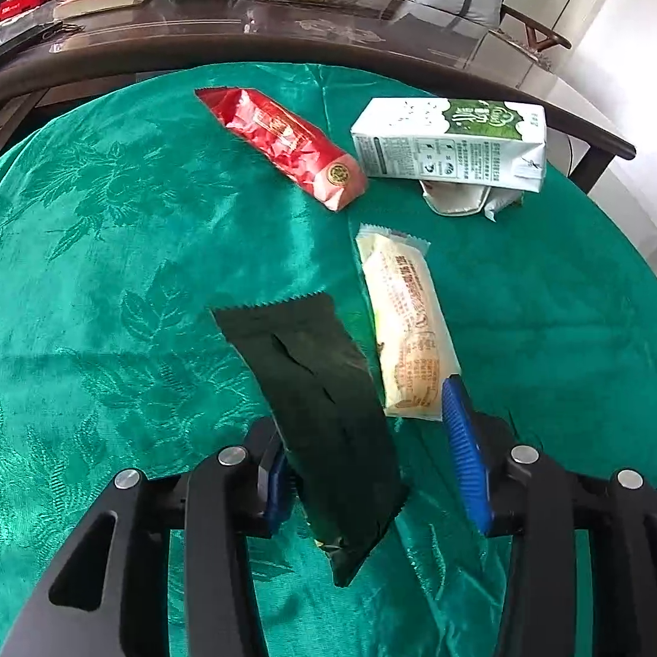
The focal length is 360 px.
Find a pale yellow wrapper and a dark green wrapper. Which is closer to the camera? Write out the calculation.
Pale yellow wrapper: at (410, 331), depth ≈ 14.1 cm
Dark green wrapper: at (318, 408), depth ≈ 8.7 cm
Depths: 8.7 < 14.1
Closer: dark green wrapper
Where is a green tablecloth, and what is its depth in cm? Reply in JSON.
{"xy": [86, 260], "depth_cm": 13.3}
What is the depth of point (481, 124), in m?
0.186
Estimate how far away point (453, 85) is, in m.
0.396
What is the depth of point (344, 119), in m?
0.273
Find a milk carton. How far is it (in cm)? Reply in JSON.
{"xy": [451, 147], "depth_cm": 19.8}
